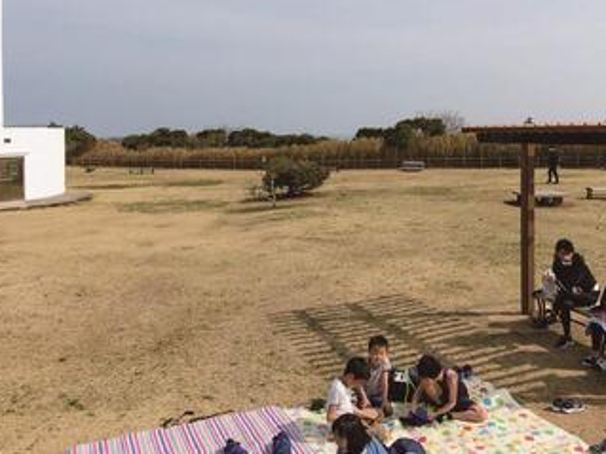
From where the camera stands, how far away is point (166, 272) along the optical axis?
41.7 ft

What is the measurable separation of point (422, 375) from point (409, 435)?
56 centimetres

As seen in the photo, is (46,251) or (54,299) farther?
(46,251)

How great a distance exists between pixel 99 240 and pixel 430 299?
9.77 m

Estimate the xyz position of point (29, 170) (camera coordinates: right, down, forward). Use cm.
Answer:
(-1009, -227, 2504)

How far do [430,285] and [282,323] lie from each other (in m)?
2.92

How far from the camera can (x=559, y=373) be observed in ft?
23.5

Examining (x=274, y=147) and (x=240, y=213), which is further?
(x=274, y=147)

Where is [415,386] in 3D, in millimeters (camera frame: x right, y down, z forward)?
(1130, 1530, 6528)

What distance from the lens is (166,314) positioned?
32.4ft

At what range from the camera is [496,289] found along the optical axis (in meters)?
10.5

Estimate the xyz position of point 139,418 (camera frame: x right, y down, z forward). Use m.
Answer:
(-1.49, 1.75, 6.49)

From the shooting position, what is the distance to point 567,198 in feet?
74.4

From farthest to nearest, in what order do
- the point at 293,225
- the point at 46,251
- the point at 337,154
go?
the point at 337,154
the point at 293,225
the point at 46,251

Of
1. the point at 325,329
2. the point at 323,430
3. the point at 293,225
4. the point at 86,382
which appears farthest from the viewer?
the point at 293,225

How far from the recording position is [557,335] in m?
8.38

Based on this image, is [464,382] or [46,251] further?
[46,251]

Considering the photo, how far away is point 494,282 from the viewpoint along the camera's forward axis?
1096 centimetres

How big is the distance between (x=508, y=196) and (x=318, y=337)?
17241mm

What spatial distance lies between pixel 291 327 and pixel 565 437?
4.16m

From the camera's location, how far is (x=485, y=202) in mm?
22553

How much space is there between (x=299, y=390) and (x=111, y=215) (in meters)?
16.4

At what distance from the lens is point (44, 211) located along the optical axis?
2339 centimetres
